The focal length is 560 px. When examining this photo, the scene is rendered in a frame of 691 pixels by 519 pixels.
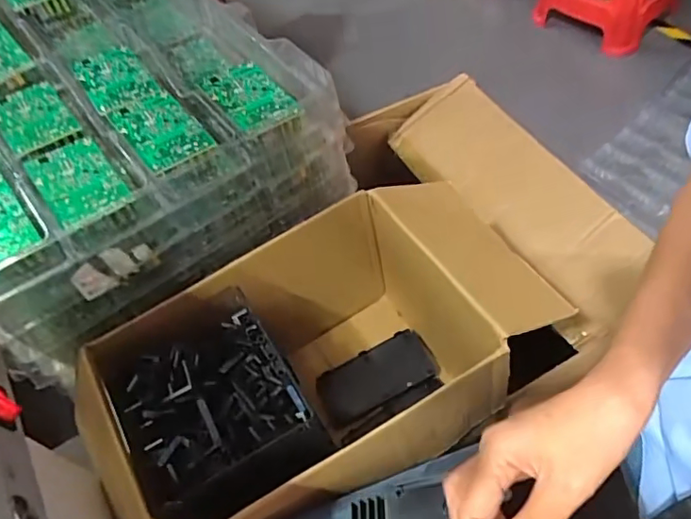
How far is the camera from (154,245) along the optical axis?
20.21 inches

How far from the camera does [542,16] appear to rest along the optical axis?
5.976ft

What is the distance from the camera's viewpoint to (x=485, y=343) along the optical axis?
0.52 m

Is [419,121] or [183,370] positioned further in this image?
[419,121]

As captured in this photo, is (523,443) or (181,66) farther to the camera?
(181,66)

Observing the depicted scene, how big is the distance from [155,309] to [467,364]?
31.4 cm

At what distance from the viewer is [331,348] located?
0.71 metres

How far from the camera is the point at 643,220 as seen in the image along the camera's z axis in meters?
1.29

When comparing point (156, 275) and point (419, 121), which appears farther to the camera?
point (419, 121)

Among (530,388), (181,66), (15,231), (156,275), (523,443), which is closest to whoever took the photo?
(523,443)

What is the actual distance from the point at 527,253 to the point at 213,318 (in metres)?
0.55

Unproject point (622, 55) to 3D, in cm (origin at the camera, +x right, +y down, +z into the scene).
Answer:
(81.0, -58.4, 161.3)

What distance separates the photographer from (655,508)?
0.39m

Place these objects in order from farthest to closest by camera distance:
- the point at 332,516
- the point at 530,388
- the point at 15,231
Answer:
the point at 530,388, the point at 15,231, the point at 332,516

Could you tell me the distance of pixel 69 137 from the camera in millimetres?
543

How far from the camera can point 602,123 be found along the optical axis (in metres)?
1.48

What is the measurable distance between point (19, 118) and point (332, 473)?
1.422 feet

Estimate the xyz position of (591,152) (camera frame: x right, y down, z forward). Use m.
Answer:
(0.640, -0.270, 1.418)

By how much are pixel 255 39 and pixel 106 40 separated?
186 millimetres

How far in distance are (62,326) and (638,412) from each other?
1.560ft

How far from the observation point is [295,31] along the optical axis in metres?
1.78

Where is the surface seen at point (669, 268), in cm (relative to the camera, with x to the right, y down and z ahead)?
(22.6, 0.7, 36.8)

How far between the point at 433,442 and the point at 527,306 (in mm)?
152
